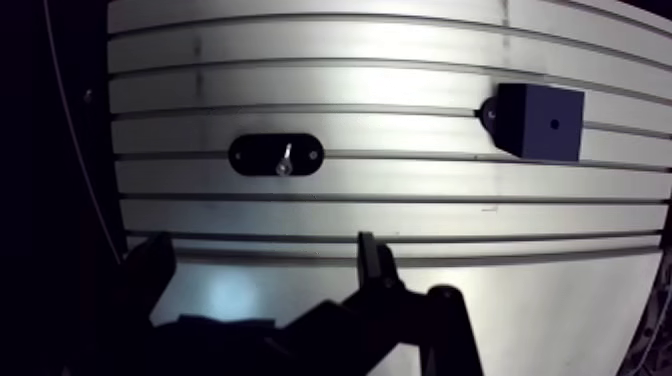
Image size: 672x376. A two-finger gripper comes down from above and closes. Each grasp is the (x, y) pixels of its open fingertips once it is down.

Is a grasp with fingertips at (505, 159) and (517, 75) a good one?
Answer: Yes

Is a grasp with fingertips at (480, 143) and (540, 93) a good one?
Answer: No

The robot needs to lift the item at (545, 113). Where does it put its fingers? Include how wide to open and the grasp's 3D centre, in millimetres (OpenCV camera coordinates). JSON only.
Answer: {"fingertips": [[529, 161], [535, 78]], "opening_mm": 90, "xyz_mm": [213, -83, 360]}

